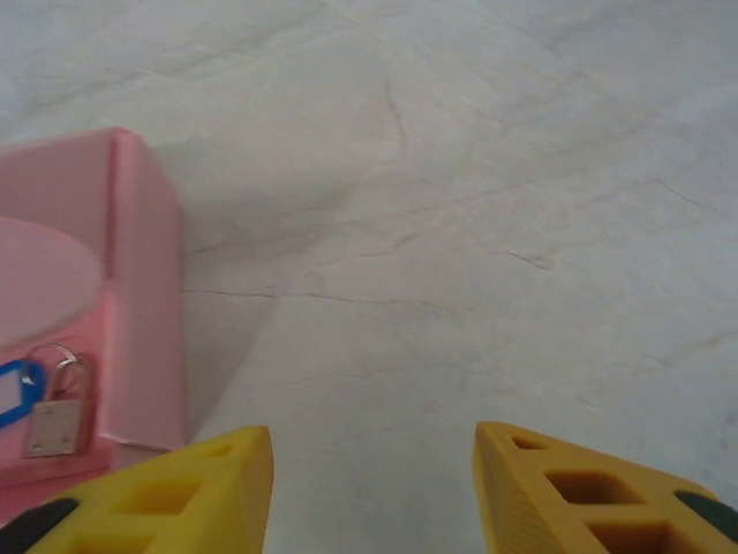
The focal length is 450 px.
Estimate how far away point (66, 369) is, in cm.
15.8
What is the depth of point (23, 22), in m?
0.244
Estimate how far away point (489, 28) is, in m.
0.226
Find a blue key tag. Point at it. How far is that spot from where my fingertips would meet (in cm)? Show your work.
Where the fingertips would meet: pixel (370, 449), depth ≈ 9.3 cm
Blue key tag: pixel (21, 375), depth ≈ 15.8 cm
Forward = object depth - fingertip depth = 15.8 - 9.3 = 6.5 cm
Right of the fingertips ≈ -12.2 cm
Down from the fingertips ≈ -0.1 cm
Total distance = sqrt(forward^2 + right^2 + down^2) = sqrt(6.5^2 + (-12.2)^2 + (-0.1)^2) = 13.8 cm
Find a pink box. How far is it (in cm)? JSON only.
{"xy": [121, 237], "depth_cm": 13.8}
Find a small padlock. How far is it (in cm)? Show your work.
Position in the image: (60, 427)
Opposite edges: (54, 455), (72, 359)
Size in pixels = sqrt((72 - 54)^2 + (455 - 359)^2) = 98 px
Actual size ≈ 3.2 cm
Depth = focal length * actual size / size in pixels = 450 * 3.2 / 98 = 14.7 cm
